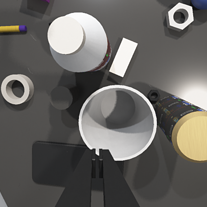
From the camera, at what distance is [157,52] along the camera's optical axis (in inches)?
13.25

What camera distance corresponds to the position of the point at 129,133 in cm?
30.6

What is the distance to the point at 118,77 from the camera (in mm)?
347

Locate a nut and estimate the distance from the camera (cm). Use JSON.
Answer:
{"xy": [156, 97], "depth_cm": 34.1}

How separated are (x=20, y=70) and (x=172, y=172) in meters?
0.303

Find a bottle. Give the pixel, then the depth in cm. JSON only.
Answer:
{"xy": [73, 40], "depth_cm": 17.7}

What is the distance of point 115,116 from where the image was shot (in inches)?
13.88

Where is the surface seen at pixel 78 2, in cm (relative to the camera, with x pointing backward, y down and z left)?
(-33.4, -15.6, 3.9)

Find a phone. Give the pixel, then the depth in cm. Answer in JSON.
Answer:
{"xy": [61, 163], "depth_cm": 36.8}

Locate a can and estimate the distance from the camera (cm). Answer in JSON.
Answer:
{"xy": [191, 129], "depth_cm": 21.6}

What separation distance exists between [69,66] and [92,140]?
0.314 ft

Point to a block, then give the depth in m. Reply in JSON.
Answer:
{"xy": [123, 57], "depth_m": 0.324}

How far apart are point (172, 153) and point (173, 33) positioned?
0.616ft

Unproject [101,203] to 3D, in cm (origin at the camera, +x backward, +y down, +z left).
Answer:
(-38.3, 17.5, 0.4)

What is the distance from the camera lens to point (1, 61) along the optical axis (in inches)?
14.08

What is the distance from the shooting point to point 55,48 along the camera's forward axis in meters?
0.179

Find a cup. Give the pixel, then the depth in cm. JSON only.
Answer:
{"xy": [118, 121], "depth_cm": 35.4}

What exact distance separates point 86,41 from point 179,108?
129 millimetres

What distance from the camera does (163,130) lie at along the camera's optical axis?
0.272 meters

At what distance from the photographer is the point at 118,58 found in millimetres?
324
